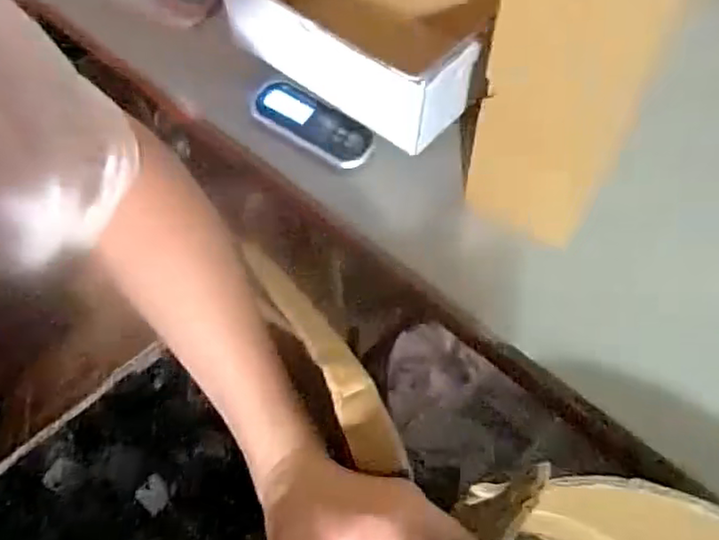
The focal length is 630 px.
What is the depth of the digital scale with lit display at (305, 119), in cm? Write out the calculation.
Endpoints: (258, 91), (368, 158)
True size ≈ 12.8 cm
Size in pixels = √((368 - 258)² + (158 - 91)²) = 129 px
Distance from the camera = focal length × true size / size in pixels = 630 × 12.8 / 129 = 62.5 cm
